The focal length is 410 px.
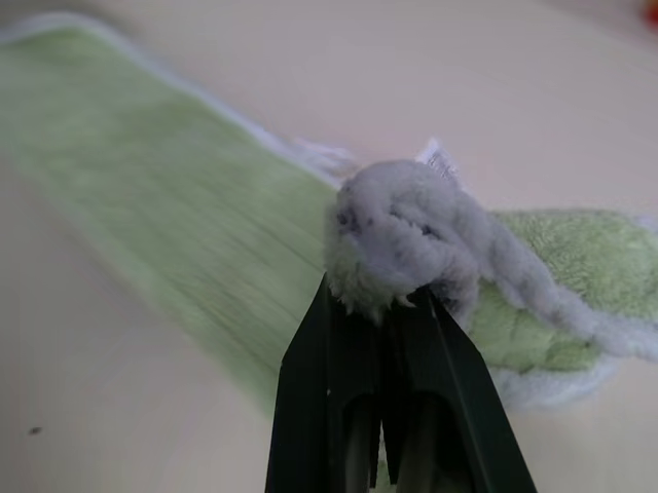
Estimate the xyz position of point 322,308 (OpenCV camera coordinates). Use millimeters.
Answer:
(-1, 11, 69)

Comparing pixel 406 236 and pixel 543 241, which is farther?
pixel 543 241

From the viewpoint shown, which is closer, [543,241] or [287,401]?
[287,401]

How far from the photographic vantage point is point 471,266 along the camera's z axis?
79mm

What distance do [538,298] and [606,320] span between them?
0.93 inches

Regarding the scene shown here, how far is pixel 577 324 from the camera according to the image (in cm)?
9.7

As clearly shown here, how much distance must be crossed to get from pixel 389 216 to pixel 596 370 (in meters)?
0.079

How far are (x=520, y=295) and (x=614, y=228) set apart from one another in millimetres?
35

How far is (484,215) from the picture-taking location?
0.273 ft

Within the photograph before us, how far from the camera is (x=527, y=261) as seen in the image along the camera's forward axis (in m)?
0.088

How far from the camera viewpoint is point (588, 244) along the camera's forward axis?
0.101 metres

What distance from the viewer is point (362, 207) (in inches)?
2.82

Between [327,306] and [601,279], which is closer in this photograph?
[327,306]

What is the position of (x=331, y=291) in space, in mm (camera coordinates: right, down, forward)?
(1, 8, 70)

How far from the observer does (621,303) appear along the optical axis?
0.323ft

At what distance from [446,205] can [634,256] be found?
5.6cm

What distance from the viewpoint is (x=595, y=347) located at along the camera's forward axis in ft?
0.327

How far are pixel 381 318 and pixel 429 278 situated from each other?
11 millimetres

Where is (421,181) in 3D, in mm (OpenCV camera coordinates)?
(18, -12, 79)

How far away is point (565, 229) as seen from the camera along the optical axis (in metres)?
0.103
